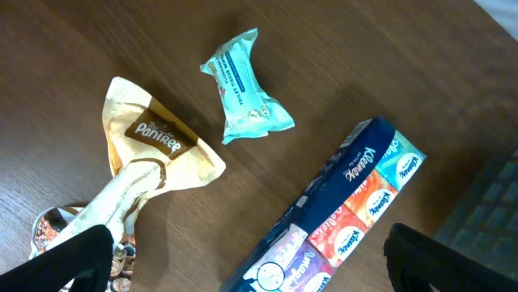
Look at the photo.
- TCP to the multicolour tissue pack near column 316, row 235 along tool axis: 0.130 m
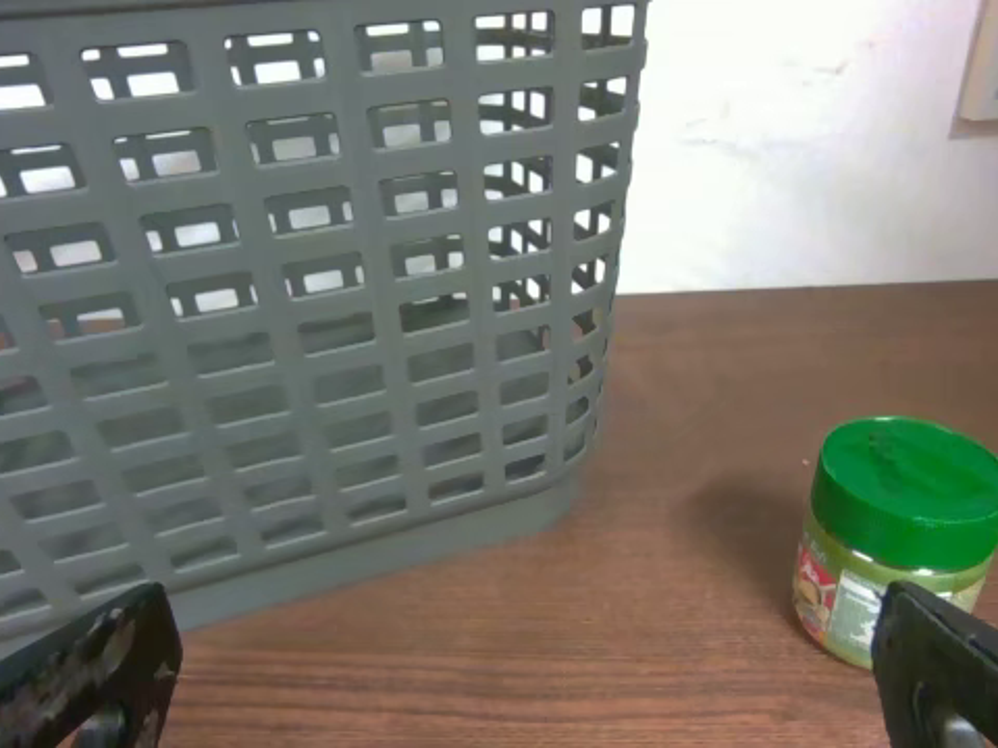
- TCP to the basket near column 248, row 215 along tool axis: 0.137 m
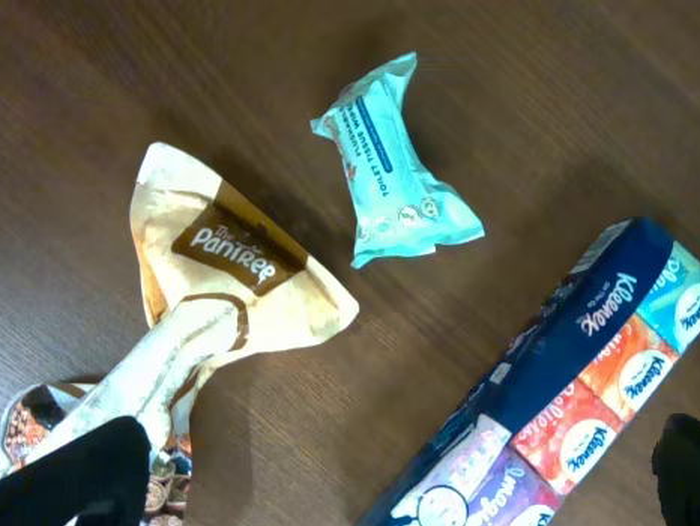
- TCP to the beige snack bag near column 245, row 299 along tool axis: 0.165 m
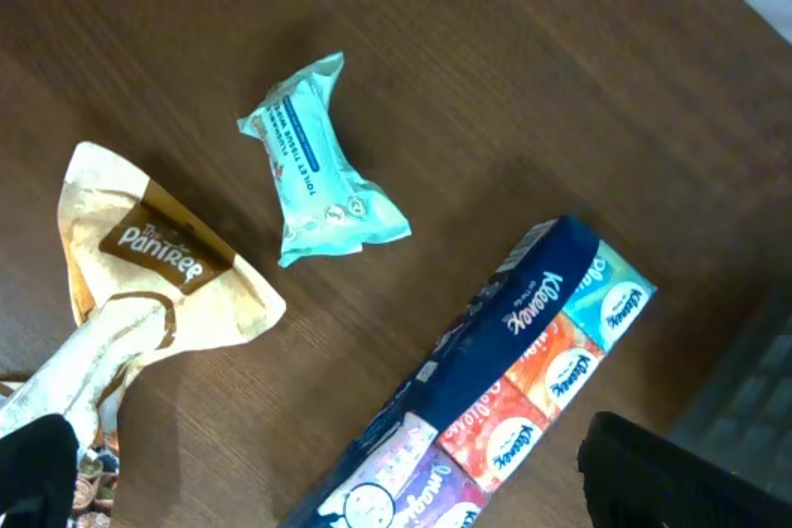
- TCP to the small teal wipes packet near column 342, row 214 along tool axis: 0.197 m
